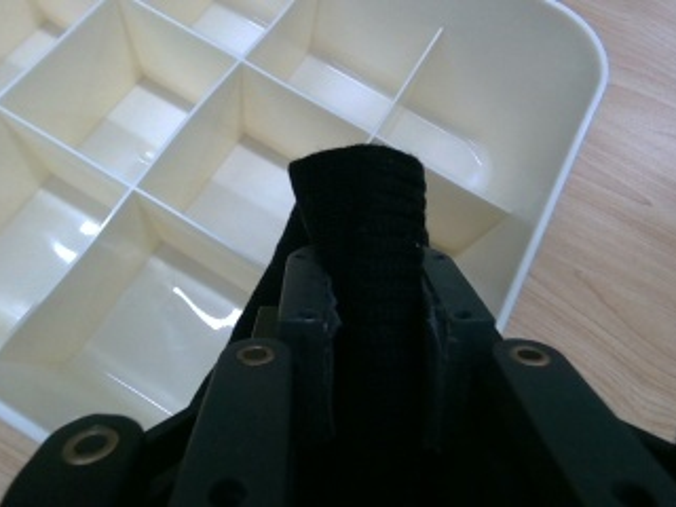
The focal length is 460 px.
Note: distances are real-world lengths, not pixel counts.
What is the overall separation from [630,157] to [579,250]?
0.224 feet

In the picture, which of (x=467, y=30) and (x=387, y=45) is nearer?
(x=467, y=30)

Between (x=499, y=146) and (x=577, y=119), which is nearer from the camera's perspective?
(x=577, y=119)

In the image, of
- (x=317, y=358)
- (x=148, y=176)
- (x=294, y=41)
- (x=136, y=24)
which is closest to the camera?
(x=317, y=358)

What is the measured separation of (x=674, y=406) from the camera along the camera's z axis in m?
0.205

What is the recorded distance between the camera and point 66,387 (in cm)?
16.2

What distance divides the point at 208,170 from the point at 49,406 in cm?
11.0

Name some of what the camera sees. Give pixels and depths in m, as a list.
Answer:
- cream divided tray [569,138]: 0.154 m

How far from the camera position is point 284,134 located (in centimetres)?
19.7

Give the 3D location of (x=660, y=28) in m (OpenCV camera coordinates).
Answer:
(0.198, -0.139, 0.285)

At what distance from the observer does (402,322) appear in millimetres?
85

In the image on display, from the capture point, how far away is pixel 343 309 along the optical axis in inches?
3.37

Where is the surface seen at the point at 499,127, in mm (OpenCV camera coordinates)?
(74, -58, 213)

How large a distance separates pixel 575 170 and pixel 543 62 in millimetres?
84

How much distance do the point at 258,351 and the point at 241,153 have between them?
155mm

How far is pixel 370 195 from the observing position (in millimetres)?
90

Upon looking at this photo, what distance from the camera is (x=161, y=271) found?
0.187 meters

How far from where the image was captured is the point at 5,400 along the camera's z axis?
0.332ft
